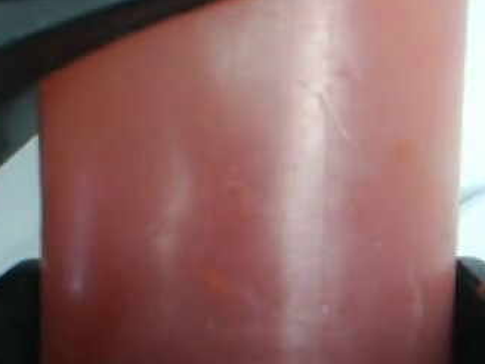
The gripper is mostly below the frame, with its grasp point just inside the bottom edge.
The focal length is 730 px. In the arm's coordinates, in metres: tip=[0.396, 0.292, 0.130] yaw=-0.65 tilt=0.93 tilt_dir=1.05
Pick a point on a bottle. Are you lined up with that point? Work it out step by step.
Bottle: at (255, 262)
Going straight down, the gripper lands at: (248, 348)
Gap right in the picture ~ 0.005 m
Gap up in the picture ~ -0.002 m
Picture right, in the arm's axes = (cos(yaw), sin(yaw)) = (cos(-0.65), sin(-0.65)) = (0.796, -0.605)
Picture up, in the arm's axes = (-sin(yaw), cos(yaw)) = (0.605, 0.796)
Move = gap right * picture right + gap up * picture up = 0.005 * (0.796, -0.605) + (-0.002) * (0.605, 0.796) = (0.003, -0.005) m
New position = tip + move = (0.396, 0.292) + (0.003, -0.005) = (0.399, 0.287) m
Length of the move = sqrt(0.003**2 + (-0.005)**2) = 0.006 m
Lined up (within 0.02 m)? 0.006 < 0.02, so yes
